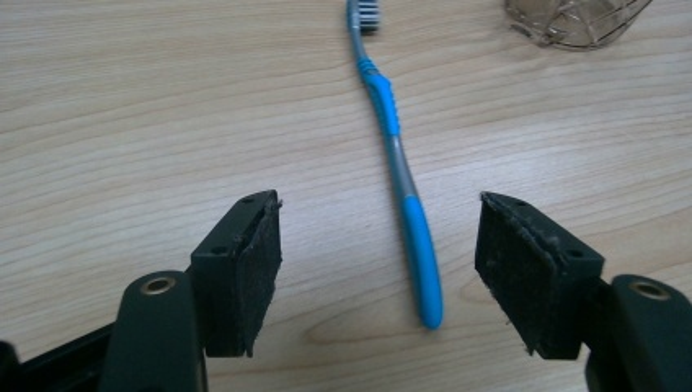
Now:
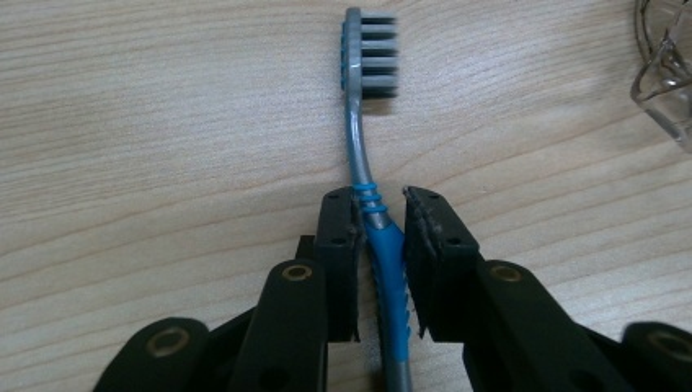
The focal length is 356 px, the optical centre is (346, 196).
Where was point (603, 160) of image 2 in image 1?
[500, 66]
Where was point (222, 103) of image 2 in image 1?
[271, 39]
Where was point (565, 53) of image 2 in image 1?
[469, 21]
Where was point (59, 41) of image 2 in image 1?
[181, 14]
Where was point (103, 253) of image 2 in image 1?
[191, 104]
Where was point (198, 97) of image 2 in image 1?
[257, 36]
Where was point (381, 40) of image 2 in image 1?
[362, 8]
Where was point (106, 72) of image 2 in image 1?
[206, 26]
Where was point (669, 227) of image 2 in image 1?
[548, 97]
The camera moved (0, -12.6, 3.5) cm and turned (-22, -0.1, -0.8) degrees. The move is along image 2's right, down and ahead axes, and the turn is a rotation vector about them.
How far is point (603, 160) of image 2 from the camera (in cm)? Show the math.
Match in image 1: (500, 66)
Lens distortion: small
With the camera's turn undone = (500, 66) rotated by (22, 0.1, 0.8) degrees = (545, -122)
Disparity in y = -122 - 160 = -282 px
Pixels from centre = -122 - 196 = -318 px
Depth = (focal length * move down - pixels from centre * move ahead) / disparity = (356 * (-12.6) - (-318) * 3.5) / (-282) = (-4485.6 - (-1113)) / (-282) = -3372.6 / (-282) = 12.0 cm
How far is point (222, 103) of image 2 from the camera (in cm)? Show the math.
Match in image 1: (271, 39)
Lens distortion: small
With the camera's turn undone = (271, 39) rotated by (22, 0.1, 0.8) degrees = (252, -171)
Disparity in y = -171 - 103 = -274 px
Pixels from centre = -171 - 196 = -367 px
Depth = (focal length * move down - pixels from centre * move ahead) / disparity = (356 * (-12.6) - (-367) * 3.5) / (-274) = (-4485.6 - (-1284.5)) / (-274) = -3201.1 / (-274) = 11.7 cm
